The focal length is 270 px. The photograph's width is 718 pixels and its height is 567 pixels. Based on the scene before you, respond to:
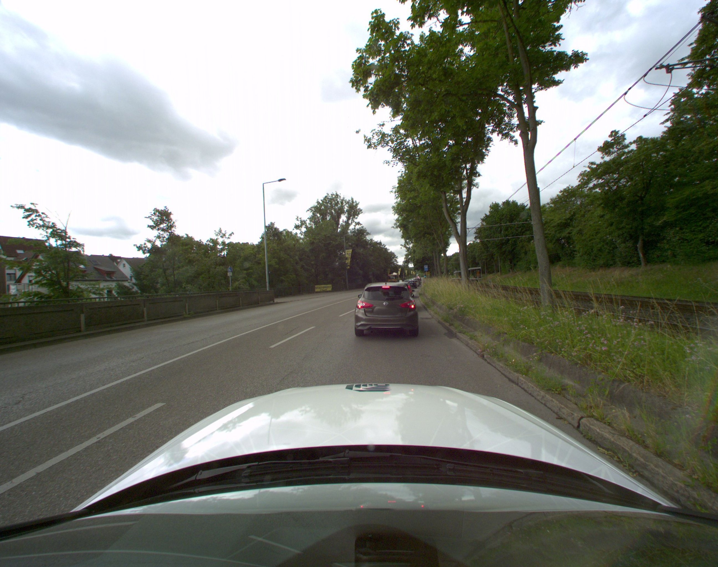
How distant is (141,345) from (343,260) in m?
39.7

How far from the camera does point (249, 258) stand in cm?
3065

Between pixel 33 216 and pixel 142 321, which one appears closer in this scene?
pixel 142 321

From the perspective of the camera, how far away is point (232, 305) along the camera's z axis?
15975 millimetres

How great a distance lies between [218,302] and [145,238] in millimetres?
12882

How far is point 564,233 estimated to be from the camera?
2896cm

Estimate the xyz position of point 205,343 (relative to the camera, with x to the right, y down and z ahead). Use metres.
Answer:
(-4.13, 1.59, 6.97)

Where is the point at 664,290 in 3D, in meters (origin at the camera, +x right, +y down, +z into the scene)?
(16.25, 0.43, 14.51)

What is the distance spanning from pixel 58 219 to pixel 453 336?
68.8 ft

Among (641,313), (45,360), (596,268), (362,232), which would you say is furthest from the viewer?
(362,232)

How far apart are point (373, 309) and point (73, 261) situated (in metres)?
18.5

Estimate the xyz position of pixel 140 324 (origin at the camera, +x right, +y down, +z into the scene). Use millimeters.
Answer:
(-8133, 1520, 9793)

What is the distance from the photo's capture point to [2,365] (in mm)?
5393

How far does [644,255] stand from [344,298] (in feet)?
74.5

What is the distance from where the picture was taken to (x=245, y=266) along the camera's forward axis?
30.6 metres

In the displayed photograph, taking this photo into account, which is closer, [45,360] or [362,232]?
[45,360]

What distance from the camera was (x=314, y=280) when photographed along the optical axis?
156ft

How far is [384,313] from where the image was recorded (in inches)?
282

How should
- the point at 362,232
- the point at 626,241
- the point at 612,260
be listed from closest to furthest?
the point at 626,241 → the point at 612,260 → the point at 362,232

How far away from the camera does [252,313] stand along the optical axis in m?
14.3

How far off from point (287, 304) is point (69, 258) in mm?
12052

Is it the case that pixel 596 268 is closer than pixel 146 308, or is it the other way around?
pixel 146 308

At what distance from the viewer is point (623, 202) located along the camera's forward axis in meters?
18.2
